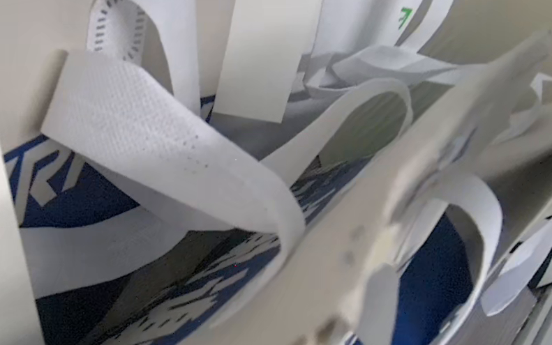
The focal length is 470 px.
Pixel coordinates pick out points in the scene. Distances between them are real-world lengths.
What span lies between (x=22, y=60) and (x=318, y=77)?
0.210 meters

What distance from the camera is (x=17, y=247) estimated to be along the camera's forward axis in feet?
0.315

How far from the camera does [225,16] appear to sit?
0.189m

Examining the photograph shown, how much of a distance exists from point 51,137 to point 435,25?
0.906 feet

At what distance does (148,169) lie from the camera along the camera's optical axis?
0.379ft

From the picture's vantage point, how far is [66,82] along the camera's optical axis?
123 millimetres

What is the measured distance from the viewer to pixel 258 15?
0.230 metres

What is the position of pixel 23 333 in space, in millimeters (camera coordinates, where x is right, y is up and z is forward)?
(-64, -38, 106)

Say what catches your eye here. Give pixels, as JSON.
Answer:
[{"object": "sheet", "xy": [244, 335]}]

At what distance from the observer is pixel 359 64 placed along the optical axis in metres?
0.319

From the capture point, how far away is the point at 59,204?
0.155 meters

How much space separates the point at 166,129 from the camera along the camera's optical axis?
0.114 metres

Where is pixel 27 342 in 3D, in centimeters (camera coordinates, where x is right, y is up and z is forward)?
(-6.5, -4.1, 10.8)
